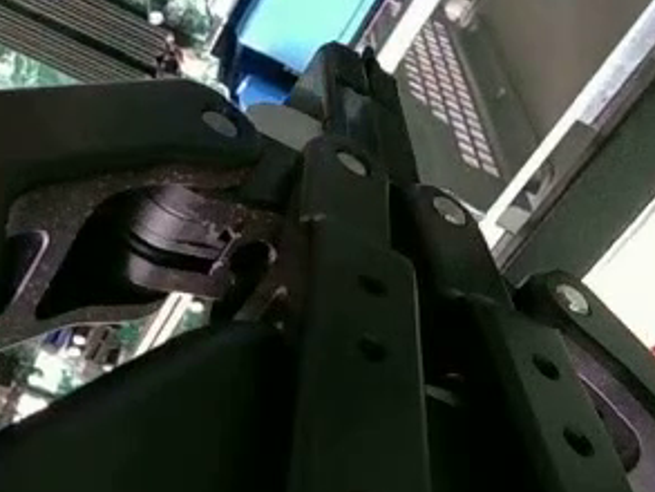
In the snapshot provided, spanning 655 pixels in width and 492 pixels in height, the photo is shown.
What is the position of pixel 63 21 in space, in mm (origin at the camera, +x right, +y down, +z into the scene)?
(-102, -87, 331)

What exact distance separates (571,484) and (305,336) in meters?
0.027

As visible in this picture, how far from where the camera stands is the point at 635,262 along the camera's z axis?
1.439 ft

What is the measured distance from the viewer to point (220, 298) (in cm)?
11.7

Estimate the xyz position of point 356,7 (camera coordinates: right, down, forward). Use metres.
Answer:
(0.006, -0.052, 0.190)

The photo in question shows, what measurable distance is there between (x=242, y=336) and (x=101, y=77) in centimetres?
27.9

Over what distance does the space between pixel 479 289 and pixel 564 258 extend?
0.104 metres

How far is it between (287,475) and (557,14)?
0.239 metres

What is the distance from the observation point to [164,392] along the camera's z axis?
0.259ft

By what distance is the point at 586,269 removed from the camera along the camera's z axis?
0.214 meters

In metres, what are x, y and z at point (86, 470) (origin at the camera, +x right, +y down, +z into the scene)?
(-0.019, 0.017, 0.069)

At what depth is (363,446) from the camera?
7.4 centimetres

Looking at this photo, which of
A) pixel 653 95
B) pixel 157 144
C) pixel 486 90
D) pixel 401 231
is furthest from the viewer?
pixel 486 90

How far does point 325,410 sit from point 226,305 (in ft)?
0.148

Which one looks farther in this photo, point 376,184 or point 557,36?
point 557,36

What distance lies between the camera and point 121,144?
0.099 metres

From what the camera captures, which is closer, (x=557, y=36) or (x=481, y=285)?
(x=481, y=285)

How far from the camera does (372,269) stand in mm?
97

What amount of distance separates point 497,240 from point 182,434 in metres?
0.151

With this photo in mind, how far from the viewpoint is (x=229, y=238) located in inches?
4.49

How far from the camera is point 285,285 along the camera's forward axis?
0.320 feet

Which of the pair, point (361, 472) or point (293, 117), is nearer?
point (361, 472)

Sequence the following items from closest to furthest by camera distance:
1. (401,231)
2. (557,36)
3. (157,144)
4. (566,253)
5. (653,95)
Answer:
(157,144) < (401,231) < (653,95) < (566,253) < (557,36)
